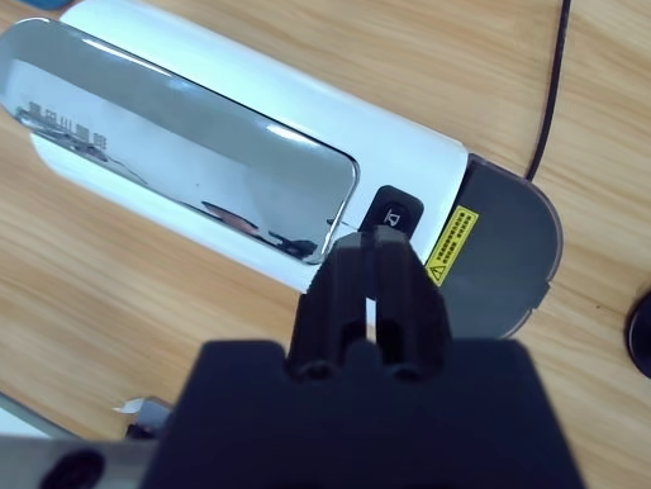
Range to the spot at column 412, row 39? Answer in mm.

about 339 mm

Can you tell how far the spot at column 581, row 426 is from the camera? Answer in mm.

about 361 mm

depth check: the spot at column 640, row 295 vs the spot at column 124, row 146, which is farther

the spot at column 640, row 295

